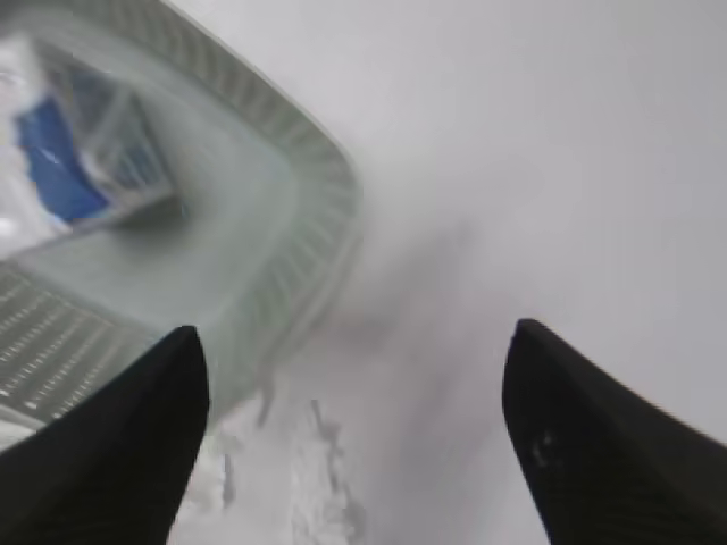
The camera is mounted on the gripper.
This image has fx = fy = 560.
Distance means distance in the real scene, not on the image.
Determine the distance from the point at x=532, y=231 to the point at x=471, y=32. Reply in plain English. -> It's about 11.2 centimeters.
The point at x=540, y=350 from the point at x=283, y=30, distance? Reply in plain English. -> It's about 23.5 centimeters.
How far are the point at x=626, y=494 and the point at x=509, y=77 from each other? Reply in plain English. -> I get 26.3 centimeters.
Find which of the point at x=540, y=350 and the point at x=509, y=77 lies farther from the camera. Reply in plain English. -> The farther one is the point at x=509, y=77.
